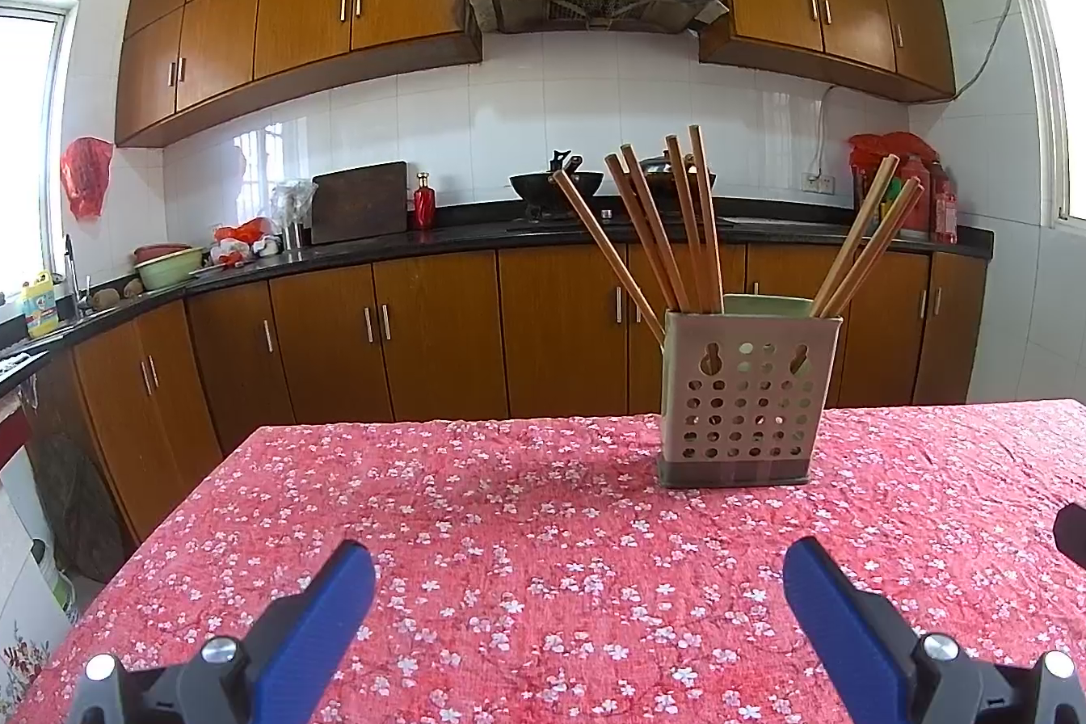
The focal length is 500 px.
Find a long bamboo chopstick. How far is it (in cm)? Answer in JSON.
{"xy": [912, 188], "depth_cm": 25.9}
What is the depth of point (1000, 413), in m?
0.50
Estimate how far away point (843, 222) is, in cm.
196.6
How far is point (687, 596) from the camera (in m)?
0.28
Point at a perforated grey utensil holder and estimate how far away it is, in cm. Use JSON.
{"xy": [746, 374], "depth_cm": 35.4}
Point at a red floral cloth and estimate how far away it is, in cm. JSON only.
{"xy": [580, 702], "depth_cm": 21.7}
